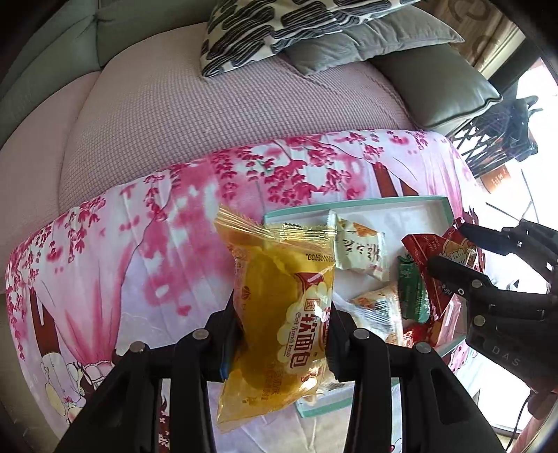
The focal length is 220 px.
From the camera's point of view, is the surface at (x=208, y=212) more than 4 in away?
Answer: yes
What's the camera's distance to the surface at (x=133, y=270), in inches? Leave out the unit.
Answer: 8.3
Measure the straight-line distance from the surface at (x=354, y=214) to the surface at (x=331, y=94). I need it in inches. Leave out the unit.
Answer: 8.6
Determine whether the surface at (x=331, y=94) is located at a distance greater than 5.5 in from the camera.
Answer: yes
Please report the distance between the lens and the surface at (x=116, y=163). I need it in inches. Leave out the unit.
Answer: 9.3
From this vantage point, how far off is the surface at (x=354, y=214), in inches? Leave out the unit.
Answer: 10.1
